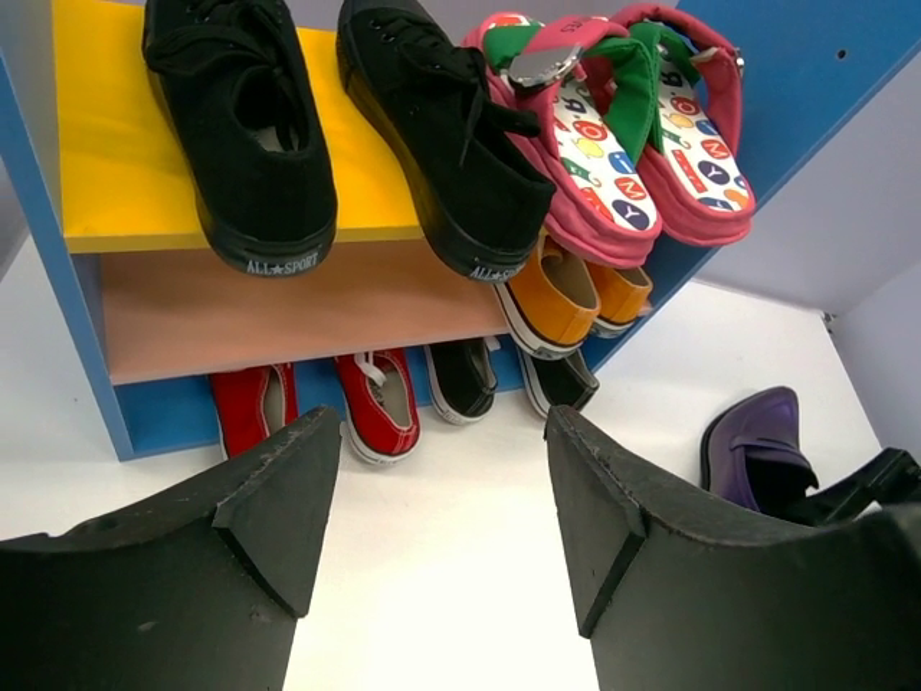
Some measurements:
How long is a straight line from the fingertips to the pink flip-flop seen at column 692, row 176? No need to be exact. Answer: 34 centimetres
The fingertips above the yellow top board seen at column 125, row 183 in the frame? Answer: no
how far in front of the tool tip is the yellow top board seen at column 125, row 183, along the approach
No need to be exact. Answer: 17 centimetres
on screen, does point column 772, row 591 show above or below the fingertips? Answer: below
